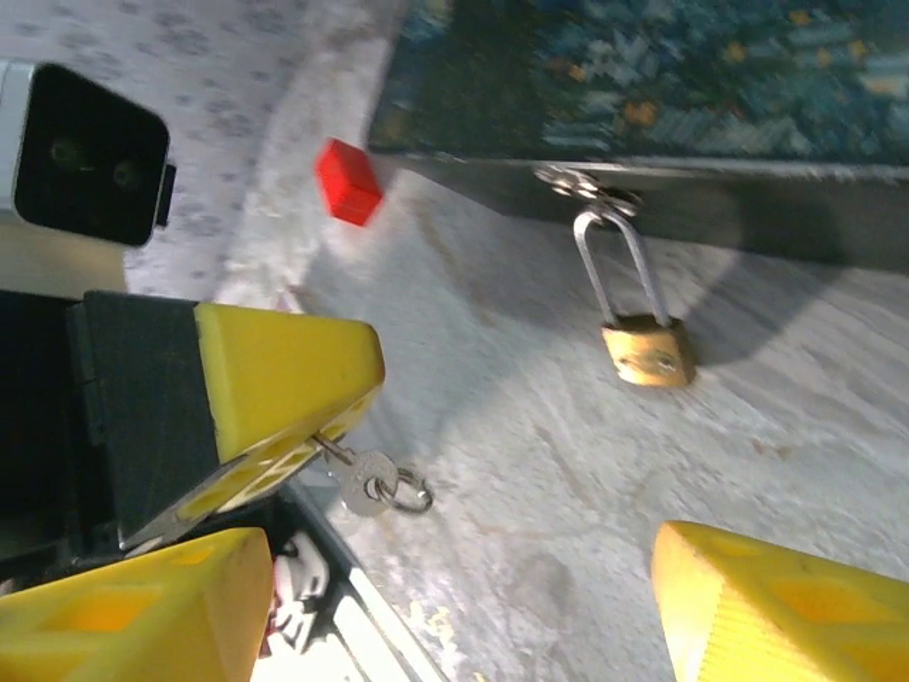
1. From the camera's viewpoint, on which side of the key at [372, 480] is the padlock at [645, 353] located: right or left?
Right
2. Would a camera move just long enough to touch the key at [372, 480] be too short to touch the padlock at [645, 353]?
Yes
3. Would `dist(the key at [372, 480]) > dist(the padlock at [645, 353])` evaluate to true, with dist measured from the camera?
No
